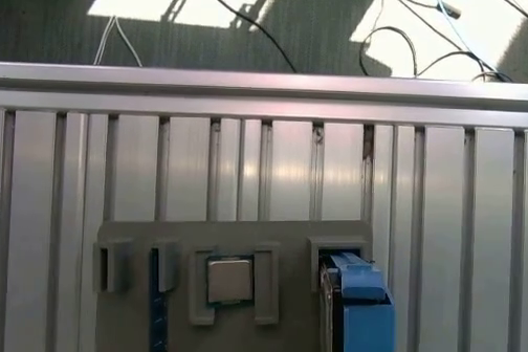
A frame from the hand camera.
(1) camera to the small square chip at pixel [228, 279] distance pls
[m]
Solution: 0.301 m
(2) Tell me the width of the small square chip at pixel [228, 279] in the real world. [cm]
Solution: 3.2 cm
